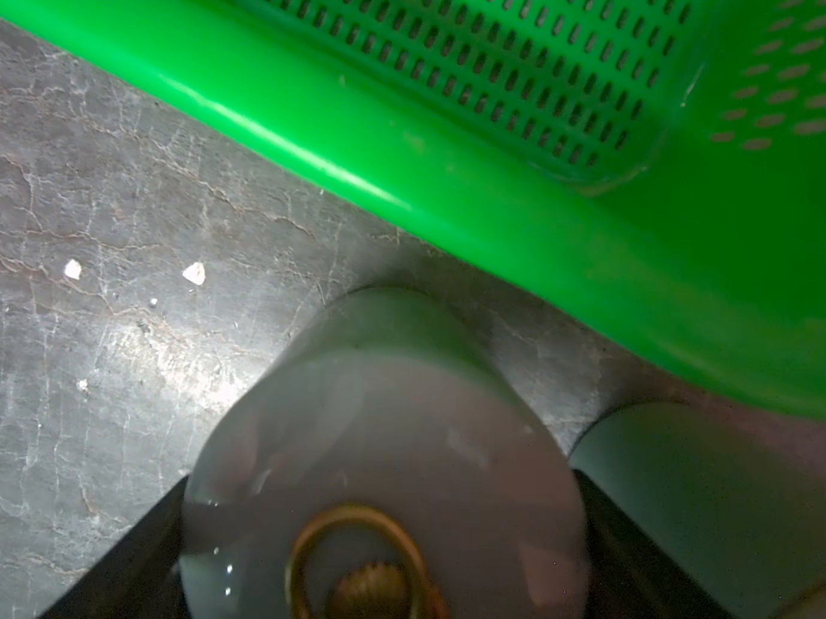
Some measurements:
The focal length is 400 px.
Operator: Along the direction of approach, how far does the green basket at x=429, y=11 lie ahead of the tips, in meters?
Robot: roughly 0.113 meters
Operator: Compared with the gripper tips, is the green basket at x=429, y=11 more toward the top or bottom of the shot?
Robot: top
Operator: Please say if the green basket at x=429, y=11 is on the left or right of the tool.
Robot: right
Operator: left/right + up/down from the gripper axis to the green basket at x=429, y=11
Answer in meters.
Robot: right by 0.019 meters, up by 0.101 meters
